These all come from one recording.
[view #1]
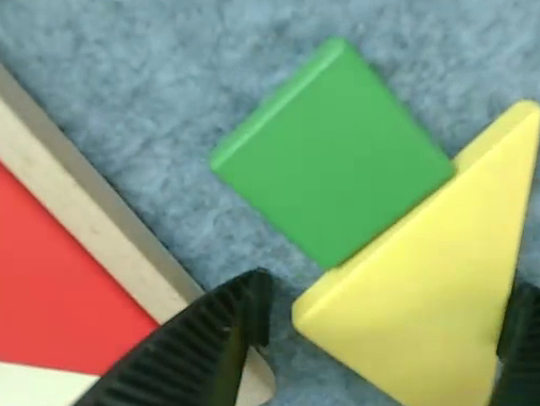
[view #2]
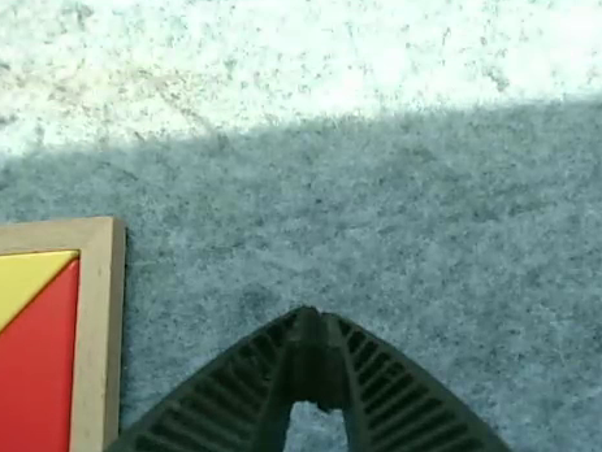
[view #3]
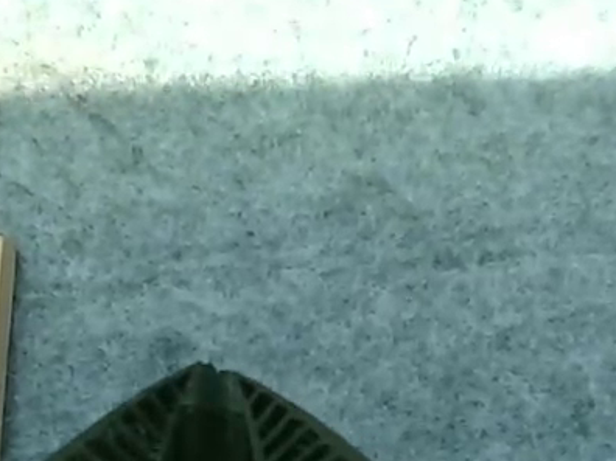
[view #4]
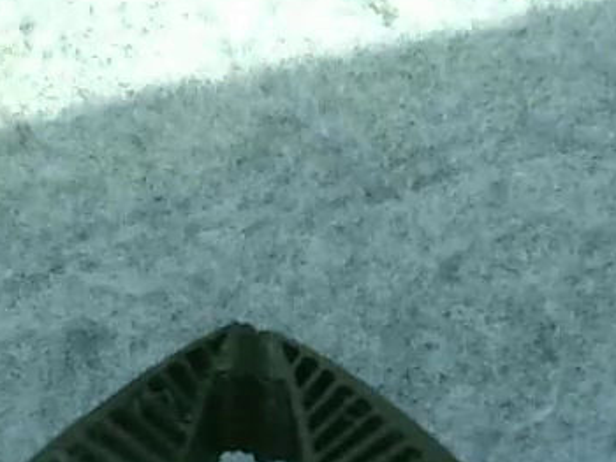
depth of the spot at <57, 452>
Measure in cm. 9.6 centimeters.
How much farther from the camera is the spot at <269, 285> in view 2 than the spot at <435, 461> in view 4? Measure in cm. 7.8 centimeters.
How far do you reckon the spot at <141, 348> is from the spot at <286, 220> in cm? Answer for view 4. 4.2 centimeters.
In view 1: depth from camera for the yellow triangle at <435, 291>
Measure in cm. 10.4 centimeters.
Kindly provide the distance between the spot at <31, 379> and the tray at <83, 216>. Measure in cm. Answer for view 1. 6.0 centimeters.
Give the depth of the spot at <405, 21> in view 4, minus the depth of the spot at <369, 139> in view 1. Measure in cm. 9.5 centimeters.
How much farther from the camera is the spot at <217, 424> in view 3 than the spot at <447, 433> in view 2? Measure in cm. 2.6 centimeters.
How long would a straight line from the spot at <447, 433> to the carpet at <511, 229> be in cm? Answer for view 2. 9.4 centimeters.
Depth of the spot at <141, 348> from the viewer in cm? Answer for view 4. 17.3 centimeters.
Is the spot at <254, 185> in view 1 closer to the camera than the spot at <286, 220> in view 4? Yes.
